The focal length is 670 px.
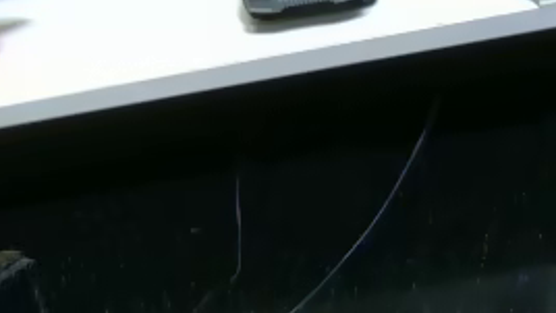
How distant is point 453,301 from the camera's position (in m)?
0.282

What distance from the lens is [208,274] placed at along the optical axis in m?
0.333

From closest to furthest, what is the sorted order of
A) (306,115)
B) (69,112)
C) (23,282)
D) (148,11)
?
(23,282) < (69,112) < (148,11) < (306,115)

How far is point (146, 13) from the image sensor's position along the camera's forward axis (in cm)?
36.7

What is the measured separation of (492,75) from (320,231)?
15.5cm

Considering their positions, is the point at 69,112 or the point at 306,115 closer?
the point at 69,112

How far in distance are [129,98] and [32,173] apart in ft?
0.531

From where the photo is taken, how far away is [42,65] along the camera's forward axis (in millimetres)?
344

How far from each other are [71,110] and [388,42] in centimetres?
15.1

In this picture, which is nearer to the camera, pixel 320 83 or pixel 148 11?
pixel 148 11

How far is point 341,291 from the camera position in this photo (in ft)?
0.992

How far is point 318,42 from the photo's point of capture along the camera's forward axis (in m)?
0.300

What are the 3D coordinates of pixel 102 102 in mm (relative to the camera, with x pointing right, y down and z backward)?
(-81, -26, -318)

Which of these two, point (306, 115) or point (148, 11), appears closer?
point (148, 11)

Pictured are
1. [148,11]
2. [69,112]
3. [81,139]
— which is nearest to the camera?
[69,112]

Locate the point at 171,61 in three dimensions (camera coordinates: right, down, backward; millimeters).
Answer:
(-49, -45, -316)

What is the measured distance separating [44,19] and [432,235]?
0.821ft

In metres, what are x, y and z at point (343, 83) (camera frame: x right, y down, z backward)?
(0.044, -0.048, -0.437)

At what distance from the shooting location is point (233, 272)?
0.330 meters

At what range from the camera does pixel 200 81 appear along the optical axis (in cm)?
30.9

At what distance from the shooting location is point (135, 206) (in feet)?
1.280

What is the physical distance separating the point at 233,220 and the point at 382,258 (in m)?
0.087

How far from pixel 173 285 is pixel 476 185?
6.16 inches
